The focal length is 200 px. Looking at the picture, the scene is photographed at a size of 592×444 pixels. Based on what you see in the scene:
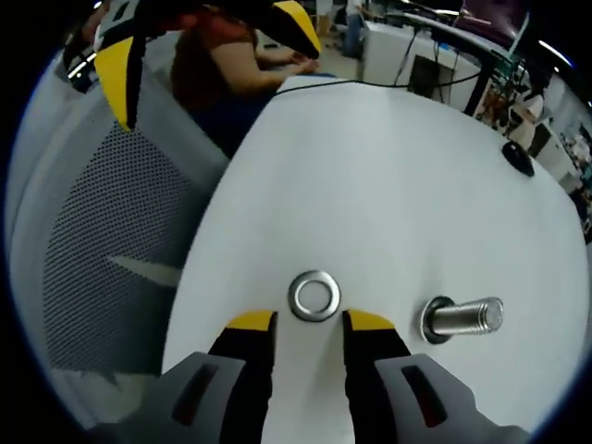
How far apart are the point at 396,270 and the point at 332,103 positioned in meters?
0.232

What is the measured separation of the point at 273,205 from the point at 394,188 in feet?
0.365

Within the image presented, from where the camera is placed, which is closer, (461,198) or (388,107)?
(461,198)

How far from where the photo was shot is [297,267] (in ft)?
0.458

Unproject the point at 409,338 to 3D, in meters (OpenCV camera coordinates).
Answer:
(0.077, 0.080, 0.109)

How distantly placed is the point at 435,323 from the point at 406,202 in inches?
4.19

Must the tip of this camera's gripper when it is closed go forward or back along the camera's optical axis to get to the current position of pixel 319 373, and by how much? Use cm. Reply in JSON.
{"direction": "back", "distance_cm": 2.1}

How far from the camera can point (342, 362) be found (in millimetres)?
107

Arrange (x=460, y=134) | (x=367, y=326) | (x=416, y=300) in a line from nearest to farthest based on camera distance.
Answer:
1. (x=367, y=326)
2. (x=416, y=300)
3. (x=460, y=134)

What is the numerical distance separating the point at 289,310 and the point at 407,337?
0.290 feet

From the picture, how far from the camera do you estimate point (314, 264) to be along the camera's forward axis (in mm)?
140

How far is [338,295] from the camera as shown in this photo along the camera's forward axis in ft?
0.413

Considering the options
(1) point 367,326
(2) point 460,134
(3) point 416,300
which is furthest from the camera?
(2) point 460,134

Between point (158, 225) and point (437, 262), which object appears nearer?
point (437, 262)

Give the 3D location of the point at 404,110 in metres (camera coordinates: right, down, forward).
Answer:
(0.153, -0.174, 0.229)

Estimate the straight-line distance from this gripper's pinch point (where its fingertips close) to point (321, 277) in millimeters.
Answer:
29

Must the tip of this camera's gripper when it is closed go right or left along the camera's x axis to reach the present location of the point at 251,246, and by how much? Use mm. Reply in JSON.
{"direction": "left", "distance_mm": 44}

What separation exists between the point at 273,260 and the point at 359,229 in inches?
2.76

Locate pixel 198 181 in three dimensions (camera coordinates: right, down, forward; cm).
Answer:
(-11.1, -4.8, 18.5)

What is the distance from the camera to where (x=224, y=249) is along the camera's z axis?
149mm

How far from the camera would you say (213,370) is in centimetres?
5.0

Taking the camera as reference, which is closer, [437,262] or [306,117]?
[437,262]

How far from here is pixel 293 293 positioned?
12.8 centimetres

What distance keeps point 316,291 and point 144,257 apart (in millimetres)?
168

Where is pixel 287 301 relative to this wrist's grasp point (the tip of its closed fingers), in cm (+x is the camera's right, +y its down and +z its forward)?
(-1.5, -1.0, 0.4)

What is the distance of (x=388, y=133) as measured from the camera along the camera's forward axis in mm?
202

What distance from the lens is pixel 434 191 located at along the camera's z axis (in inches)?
6.41
